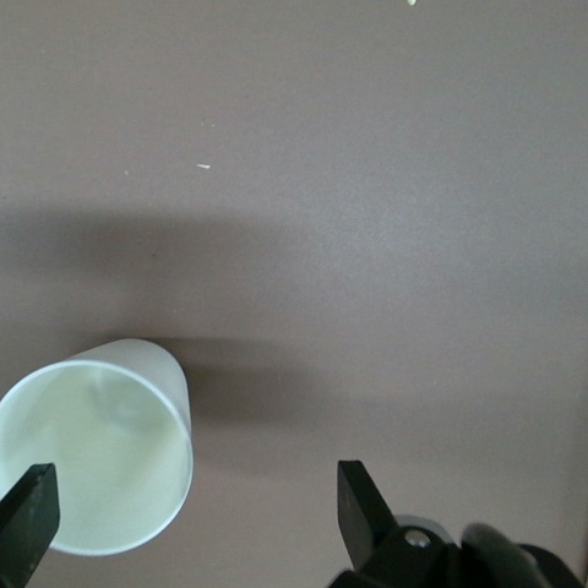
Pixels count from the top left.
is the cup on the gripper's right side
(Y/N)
N
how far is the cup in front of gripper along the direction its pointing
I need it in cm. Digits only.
9
